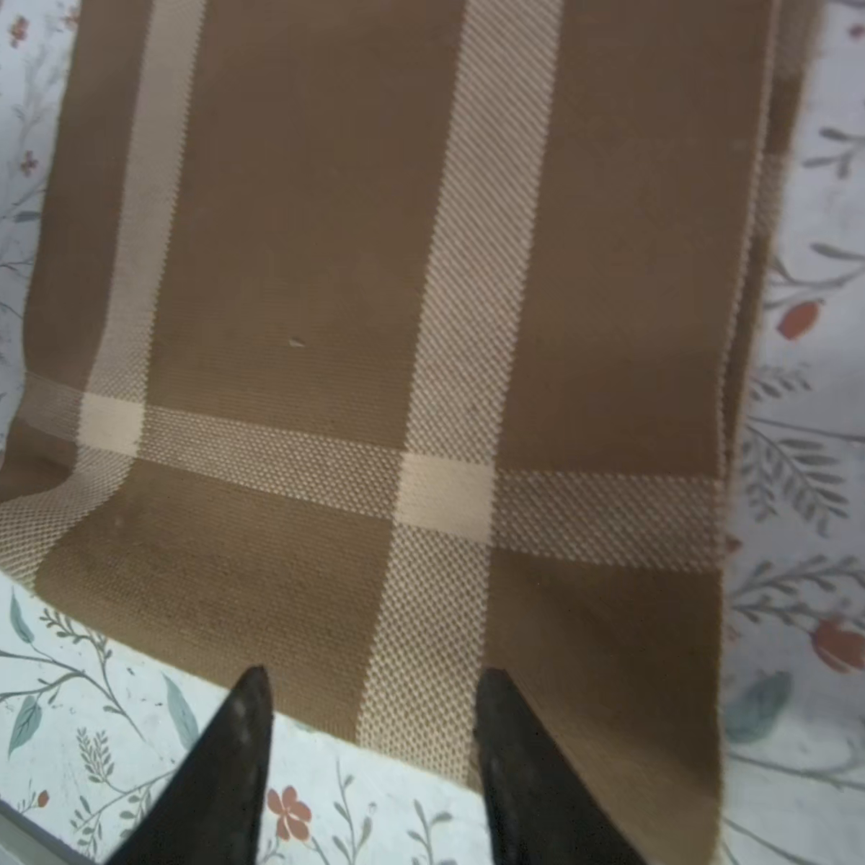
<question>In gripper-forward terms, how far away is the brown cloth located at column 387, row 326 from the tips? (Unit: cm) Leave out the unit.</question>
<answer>9.9</answer>
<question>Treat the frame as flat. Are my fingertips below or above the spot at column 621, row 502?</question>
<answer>below</answer>
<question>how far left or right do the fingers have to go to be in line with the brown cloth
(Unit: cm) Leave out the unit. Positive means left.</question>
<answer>-0.3</answer>
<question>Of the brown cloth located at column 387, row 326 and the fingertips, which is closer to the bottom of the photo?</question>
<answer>the fingertips</answer>
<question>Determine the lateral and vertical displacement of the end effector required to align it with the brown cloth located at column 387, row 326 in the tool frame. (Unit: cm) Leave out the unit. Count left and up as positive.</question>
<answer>-0.3, 4.2</answer>
